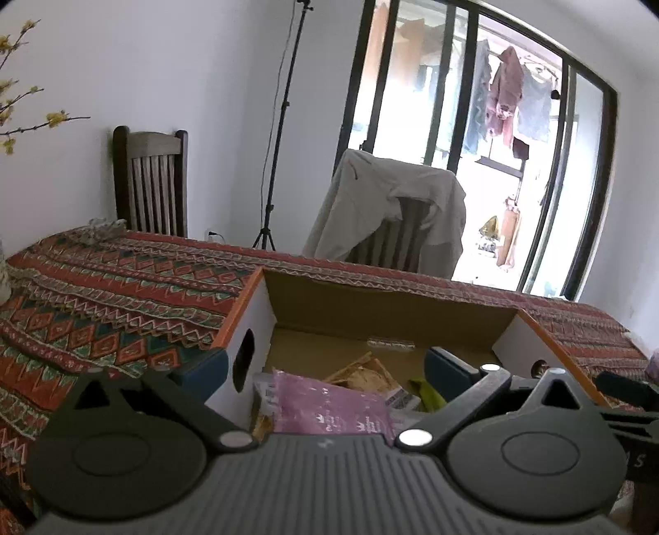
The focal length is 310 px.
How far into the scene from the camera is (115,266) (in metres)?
0.400

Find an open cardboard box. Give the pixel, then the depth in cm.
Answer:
(391, 309), 33.7 cm

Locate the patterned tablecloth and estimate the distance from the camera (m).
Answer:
(103, 288), 0.337 m

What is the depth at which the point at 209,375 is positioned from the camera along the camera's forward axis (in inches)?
4.30

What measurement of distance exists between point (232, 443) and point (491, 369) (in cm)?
8.4

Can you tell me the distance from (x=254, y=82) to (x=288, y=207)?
0.798 meters

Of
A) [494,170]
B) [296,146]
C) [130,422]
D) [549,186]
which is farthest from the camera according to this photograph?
[494,170]

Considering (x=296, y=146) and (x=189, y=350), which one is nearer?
(x=189, y=350)

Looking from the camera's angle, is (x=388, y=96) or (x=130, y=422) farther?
(x=388, y=96)

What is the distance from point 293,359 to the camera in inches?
11.83

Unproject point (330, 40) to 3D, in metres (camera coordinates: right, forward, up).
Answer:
(0.017, 1.469, 1.406)

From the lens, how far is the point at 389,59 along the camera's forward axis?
61.01 inches

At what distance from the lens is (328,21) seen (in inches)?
55.42

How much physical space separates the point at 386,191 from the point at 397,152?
96.4 centimetres

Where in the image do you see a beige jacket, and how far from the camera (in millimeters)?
(391,206), 1075 millimeters

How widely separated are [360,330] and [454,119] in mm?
1911

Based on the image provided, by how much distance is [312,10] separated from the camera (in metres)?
1.236

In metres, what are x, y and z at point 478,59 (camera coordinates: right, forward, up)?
(1.272, 1.886, 1.803)

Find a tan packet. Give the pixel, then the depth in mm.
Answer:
(367, 373), 251 mm

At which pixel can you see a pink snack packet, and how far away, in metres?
(330, 408), 0.186 metres

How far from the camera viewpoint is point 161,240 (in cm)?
53.3

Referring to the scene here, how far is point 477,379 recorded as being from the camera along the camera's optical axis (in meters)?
0.093
